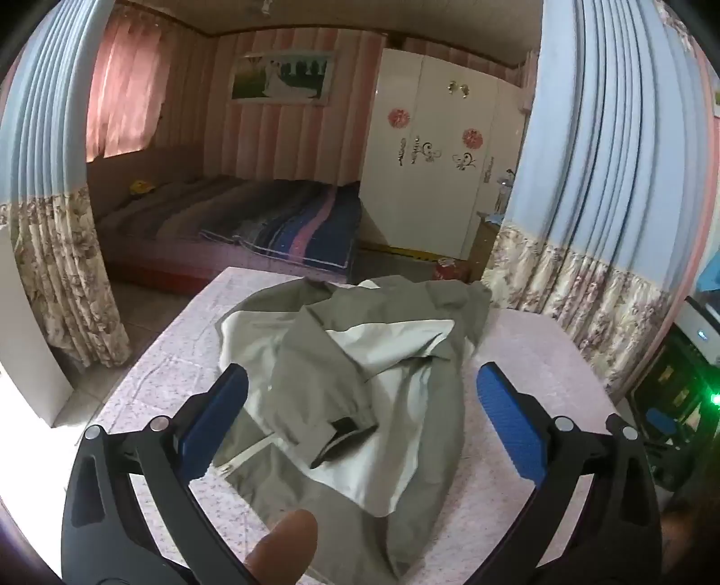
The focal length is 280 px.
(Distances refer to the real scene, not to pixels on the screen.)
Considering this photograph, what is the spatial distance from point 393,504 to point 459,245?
9.526 feet

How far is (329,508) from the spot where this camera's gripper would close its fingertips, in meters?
0.206

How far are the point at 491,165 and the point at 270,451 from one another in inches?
117.65

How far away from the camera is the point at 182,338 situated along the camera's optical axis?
460 millimetres

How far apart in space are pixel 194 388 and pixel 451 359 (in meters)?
0.414

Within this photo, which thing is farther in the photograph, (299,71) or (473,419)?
(299,71)

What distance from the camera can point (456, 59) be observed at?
209.6cm

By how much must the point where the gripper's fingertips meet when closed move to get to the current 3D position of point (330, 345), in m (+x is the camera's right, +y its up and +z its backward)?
(-0.044, -0.049, -0.275)

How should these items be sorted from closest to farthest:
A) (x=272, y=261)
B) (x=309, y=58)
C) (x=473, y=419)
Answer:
(x=473, y=419) < (x=272, y=261) < (x=309, y=58)

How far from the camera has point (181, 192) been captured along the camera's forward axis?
2.119 metres

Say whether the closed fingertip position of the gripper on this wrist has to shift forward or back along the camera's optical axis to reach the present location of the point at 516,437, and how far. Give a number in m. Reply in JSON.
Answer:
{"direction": "back", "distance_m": 0.060}

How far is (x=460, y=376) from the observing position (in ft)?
1.213

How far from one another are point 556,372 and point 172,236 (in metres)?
1.979

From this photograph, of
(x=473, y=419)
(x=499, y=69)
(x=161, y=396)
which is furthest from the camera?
(x=499, y=69)

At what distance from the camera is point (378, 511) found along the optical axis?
22.9cm

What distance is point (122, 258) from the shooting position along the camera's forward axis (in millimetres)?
1494

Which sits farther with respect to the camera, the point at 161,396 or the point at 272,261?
the point at 272,261

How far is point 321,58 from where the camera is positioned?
7.873 ft

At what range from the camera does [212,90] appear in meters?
2.516

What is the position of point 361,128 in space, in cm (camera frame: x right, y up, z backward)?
(0.6, 185.0, -283.7)

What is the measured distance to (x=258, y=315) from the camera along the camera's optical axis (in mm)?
476

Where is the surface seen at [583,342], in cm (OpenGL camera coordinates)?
(79.0, -19.2, -73.9)

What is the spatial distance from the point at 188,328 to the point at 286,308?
21.7 centimetres

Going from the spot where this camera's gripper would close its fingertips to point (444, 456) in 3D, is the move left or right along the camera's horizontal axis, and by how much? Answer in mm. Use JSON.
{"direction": "right", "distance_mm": 97}

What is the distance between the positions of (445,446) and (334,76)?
11.415 feet

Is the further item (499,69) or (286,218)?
(499,69)

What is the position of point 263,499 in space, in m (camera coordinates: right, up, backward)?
(-0.113, -0.247, -0.242)
